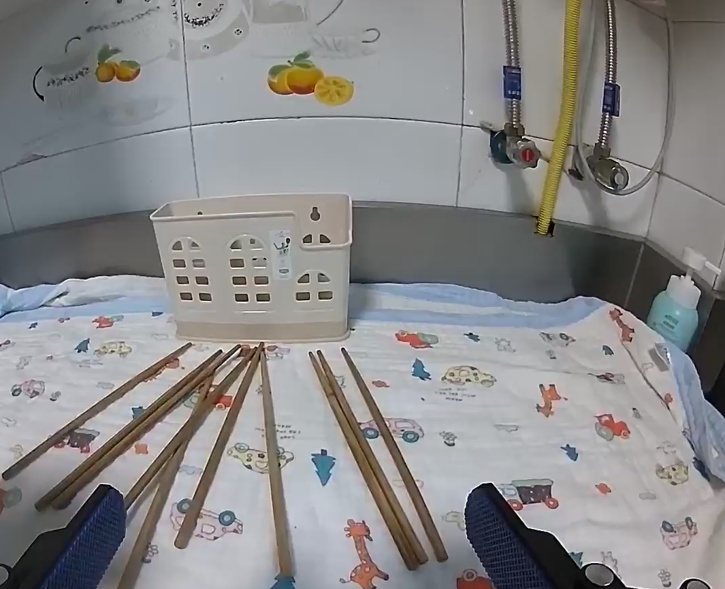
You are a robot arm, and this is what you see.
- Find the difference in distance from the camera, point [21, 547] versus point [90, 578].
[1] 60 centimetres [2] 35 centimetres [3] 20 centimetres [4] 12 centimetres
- [4]
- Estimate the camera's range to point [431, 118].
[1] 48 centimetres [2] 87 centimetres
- [1]
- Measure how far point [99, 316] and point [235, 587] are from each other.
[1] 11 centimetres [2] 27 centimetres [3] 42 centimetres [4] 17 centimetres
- [3]
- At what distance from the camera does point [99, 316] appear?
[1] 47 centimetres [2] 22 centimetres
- [1]
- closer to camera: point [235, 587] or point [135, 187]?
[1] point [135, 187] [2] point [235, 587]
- [2]
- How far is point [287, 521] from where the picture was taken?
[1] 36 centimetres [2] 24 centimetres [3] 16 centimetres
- [2]
